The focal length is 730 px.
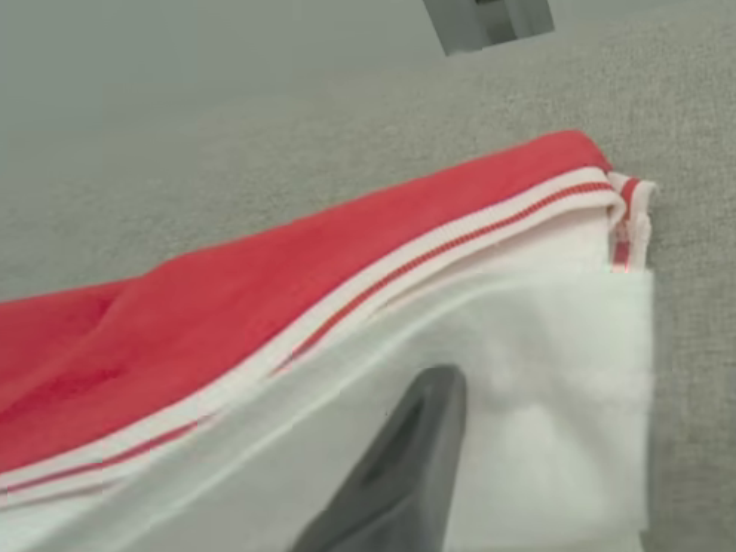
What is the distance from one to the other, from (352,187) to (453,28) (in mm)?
416

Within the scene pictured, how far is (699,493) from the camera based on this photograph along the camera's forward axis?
0.372 ft

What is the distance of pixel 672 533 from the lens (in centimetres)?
11.1

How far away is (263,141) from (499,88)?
0.305ft

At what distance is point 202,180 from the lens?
0.945ft

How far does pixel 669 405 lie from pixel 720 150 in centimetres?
8.4

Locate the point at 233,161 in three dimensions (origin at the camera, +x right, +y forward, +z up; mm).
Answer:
(-46, 295, 41)

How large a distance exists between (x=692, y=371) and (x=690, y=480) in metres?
0.024

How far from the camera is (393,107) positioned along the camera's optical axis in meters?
0.282

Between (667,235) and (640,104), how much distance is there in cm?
6.5

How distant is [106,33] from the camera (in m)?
0.688

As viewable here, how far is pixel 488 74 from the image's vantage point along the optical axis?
0.274 metres

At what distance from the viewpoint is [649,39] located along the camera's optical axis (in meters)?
0.252

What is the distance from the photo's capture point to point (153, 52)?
27.08 inches

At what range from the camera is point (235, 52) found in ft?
2.196

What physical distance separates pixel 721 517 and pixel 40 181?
0.327 metres

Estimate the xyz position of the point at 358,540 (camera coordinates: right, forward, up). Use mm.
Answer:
(-1, 76, -27)

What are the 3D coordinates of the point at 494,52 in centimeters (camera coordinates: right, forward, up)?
(5.0, 29.1, 8.7)
